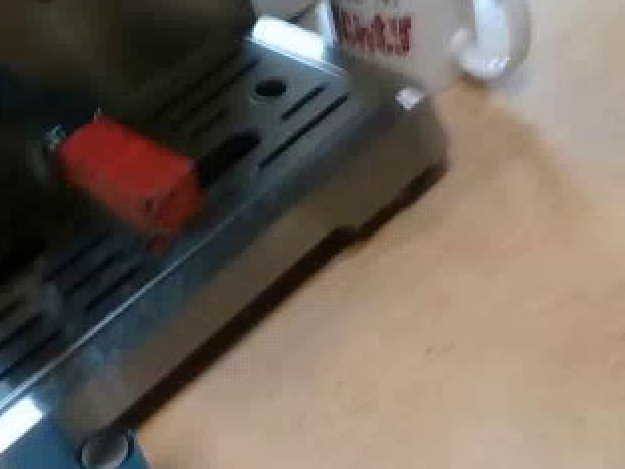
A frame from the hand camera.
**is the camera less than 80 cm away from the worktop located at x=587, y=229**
Yep

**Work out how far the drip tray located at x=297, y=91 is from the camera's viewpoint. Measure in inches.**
That's 24.2 in.

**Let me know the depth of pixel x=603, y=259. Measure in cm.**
Roughly 57.5 cm from the viewpoint.

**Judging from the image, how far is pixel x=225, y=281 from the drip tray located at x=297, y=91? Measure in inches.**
Straight line: 4.8 in.

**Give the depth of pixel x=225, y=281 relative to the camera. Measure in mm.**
Somewhere near 543 mm.

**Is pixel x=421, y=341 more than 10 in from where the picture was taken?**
Yep

